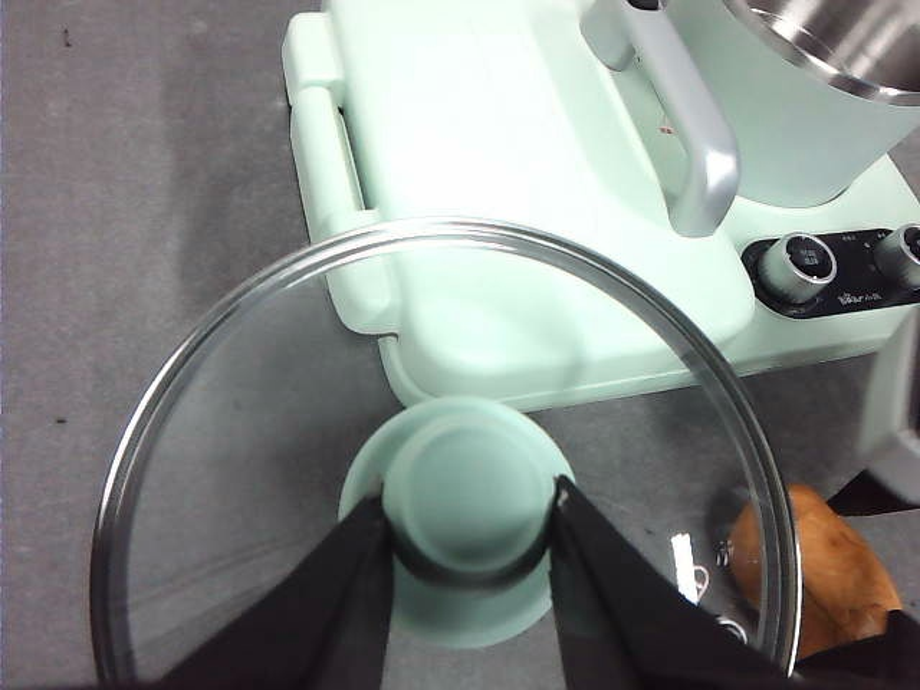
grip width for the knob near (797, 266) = 4 cm.
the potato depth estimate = 28 cm.
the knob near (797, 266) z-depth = 33 cm.
